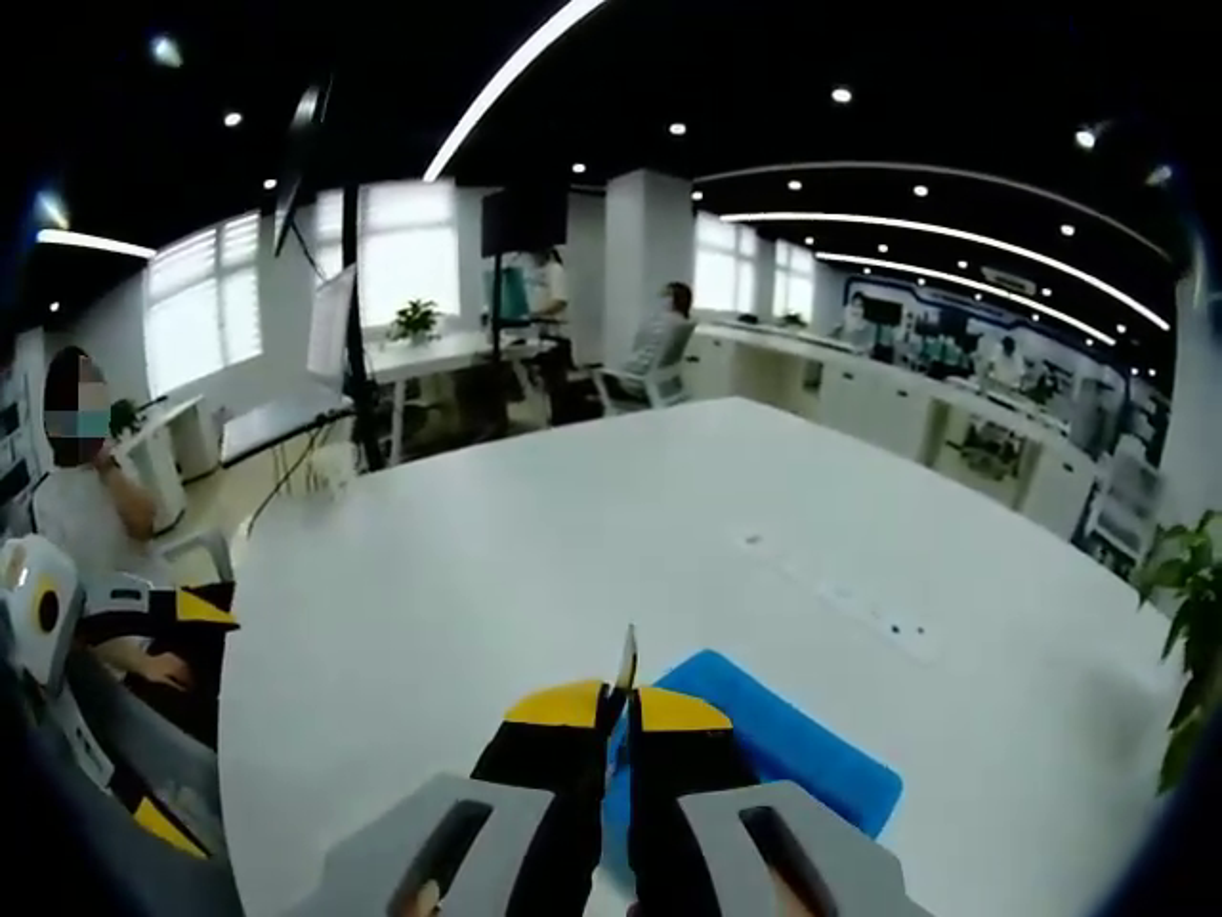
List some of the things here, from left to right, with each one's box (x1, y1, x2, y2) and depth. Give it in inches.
1. white desk: [369, 331, 540, 466], 73.1 in
2. green potted plant: [390, 300, 439, 342], 105.8 in
3. black monitor: [481, 183, 567, 258], 57.7 in
4. office chair: [592, 321, 697, 416], 87.0 in
5. white cabinet: [684, 332, 735, 399], 128.9 in
6. white desk: [689, 323, 1096, 541], 78.8 in
7. white cabinet: [817, 365, 874, 439], 91.9 in
8. black monitor: [861, 296, 903, 327], 166.2 in
9. white cabinet: [867, 378, 932, 460], 79.3 in

